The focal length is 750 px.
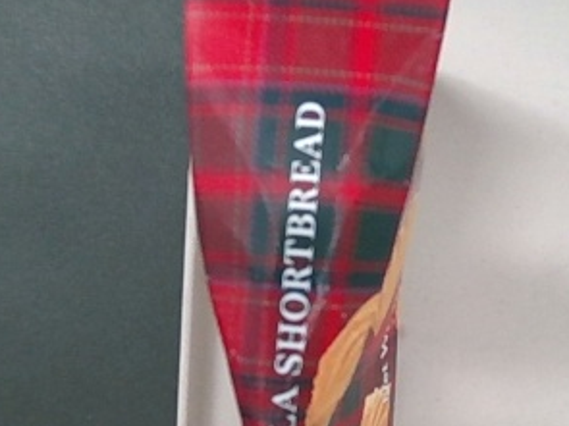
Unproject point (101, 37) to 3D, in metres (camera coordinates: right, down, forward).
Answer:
(-0.055, -0.053, 0.238)

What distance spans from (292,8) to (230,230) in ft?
0.110

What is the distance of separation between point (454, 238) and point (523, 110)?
0.146ft

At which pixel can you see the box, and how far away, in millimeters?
(307, 236), 112 millimeters

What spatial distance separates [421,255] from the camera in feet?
0.766

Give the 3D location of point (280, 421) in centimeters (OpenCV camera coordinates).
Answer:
(0.0, 3.2, 11.4)

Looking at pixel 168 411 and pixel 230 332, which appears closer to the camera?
pixel 230 332

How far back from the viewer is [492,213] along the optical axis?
23.0 centimetres

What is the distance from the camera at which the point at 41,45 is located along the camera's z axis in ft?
0.787

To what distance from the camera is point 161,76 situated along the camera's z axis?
23.7cm

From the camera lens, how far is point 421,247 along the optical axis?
0.766ft

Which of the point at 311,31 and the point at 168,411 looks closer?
the point at 311,31

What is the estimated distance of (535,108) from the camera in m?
0.226

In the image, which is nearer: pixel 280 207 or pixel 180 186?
pixel 280 207

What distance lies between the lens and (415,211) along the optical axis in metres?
0.233

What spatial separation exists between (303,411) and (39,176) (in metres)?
0.158

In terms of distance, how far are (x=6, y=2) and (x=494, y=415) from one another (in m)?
0.200

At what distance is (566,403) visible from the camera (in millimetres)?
233
